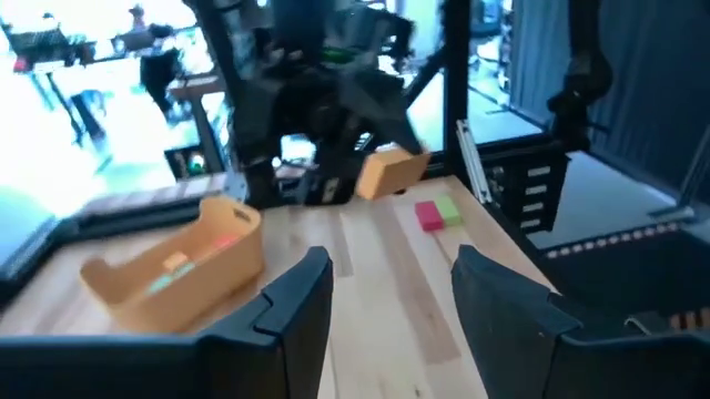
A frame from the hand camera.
Where along the depth axis is the point at 521,339, counting from the camera? No need to be exact. Write numbers in words.
seven centimetres
Given 5 centimetres, is the point at 492,308 nearer the camera than that? (Y/N)
N
Could you estimate how far the point at 366,79 is from the camera? No need to be exact. Write numbers in words.
twenty-seven centimetres
Which object has the greater depth, the point at 576,72 or the point at 384,288?
the point at 576,72
